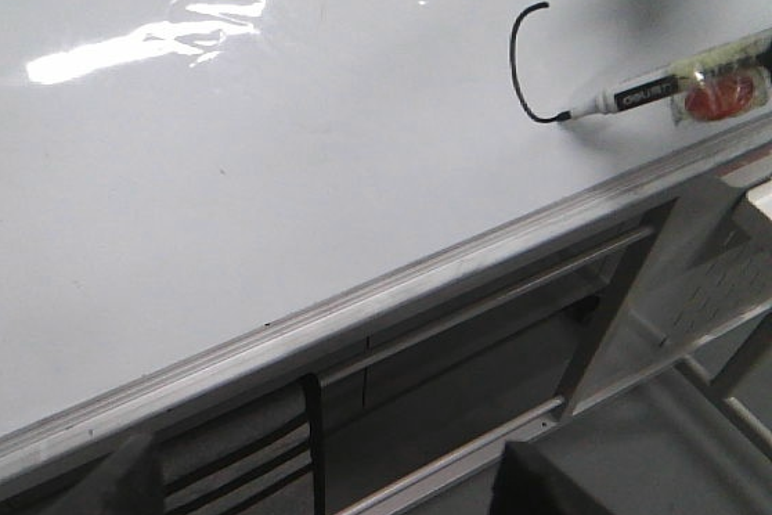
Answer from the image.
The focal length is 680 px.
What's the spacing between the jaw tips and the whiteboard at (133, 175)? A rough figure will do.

Approx. 20 centimeters

